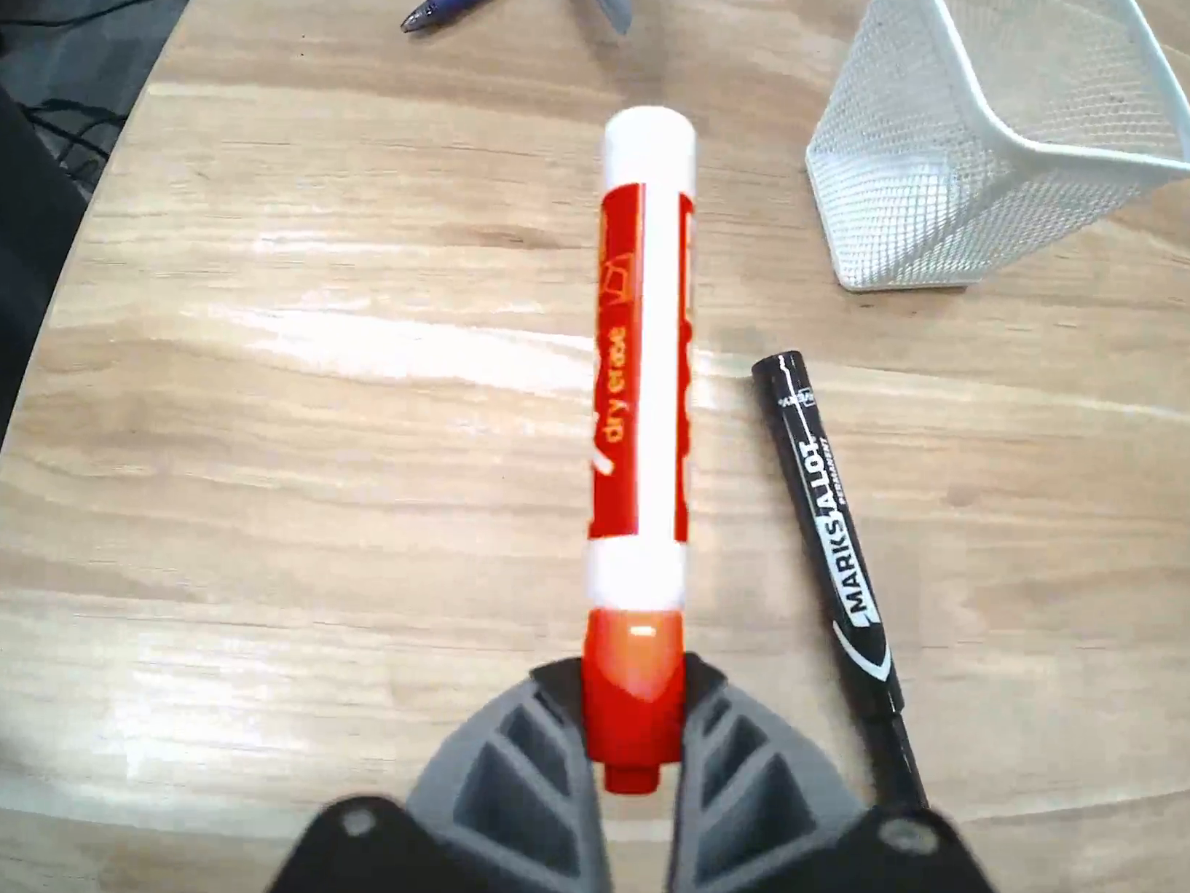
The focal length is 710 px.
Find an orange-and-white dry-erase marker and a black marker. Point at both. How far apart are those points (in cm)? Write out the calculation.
Orange-and-white dry-erase marker: at (640, 398), depth ≈ 11.3 cm
Black marker: at (827, 529), depth ≈ 23.7 cm
Gap across the image ≈ 7.1 cm
Depth gap = 23.7 - 11.3 = 12.4 cm
Straight-line distance = sqrt(gap across the image^2 + depth gap^2) = sqrt(7.1^2 + 12.4^2) = 14.3 cm
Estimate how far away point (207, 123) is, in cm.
24.7
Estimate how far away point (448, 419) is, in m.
0.240
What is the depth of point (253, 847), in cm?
19.8
